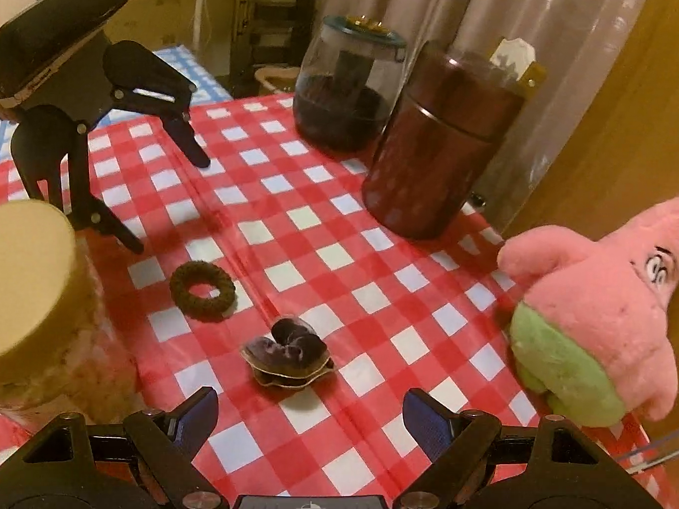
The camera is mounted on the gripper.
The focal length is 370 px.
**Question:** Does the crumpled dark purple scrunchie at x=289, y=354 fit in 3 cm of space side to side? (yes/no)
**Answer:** no

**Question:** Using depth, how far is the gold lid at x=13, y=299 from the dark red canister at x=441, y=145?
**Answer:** I'd say 335 mm.

